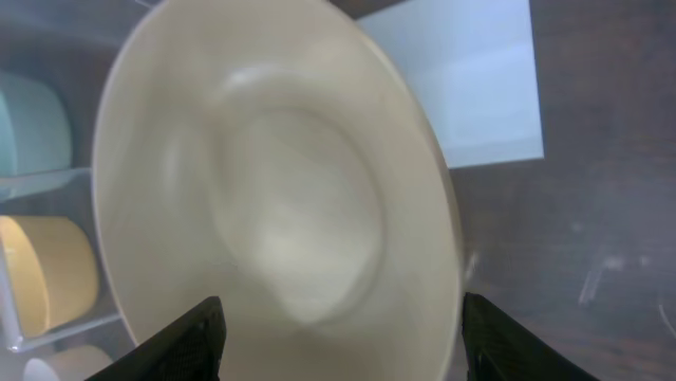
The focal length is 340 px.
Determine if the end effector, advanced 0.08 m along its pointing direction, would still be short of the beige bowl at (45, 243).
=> Yes
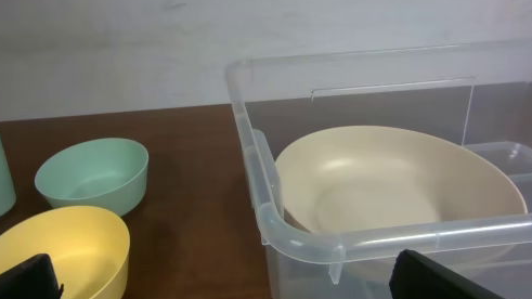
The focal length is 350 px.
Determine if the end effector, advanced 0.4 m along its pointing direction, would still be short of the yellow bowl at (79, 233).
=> No
